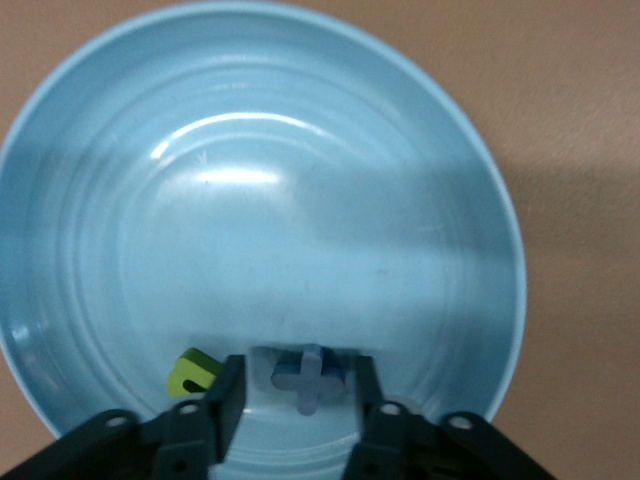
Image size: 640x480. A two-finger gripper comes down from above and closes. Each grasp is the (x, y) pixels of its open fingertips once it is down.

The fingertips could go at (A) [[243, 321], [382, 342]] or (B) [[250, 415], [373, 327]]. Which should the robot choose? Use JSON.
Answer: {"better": "B", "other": "slips"}

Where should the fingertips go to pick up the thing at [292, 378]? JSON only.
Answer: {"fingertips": [[270, 405], [350, 339]]}

